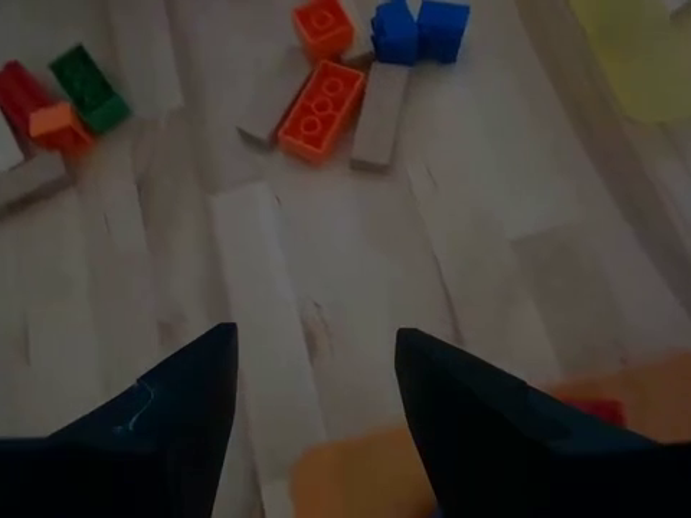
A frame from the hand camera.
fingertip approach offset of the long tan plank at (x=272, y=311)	17 centimeters
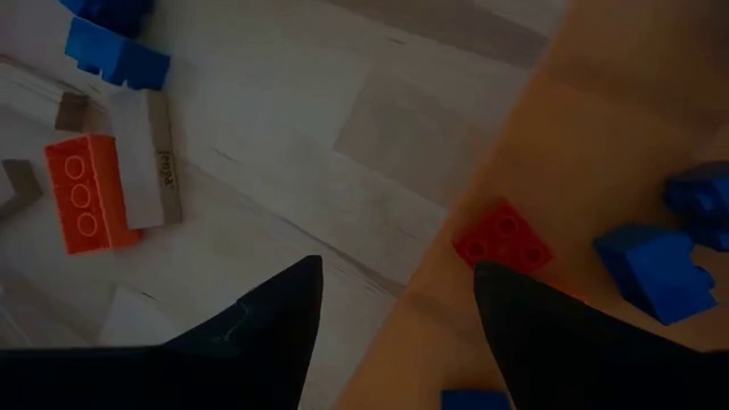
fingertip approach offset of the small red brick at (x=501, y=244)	5 centimeters
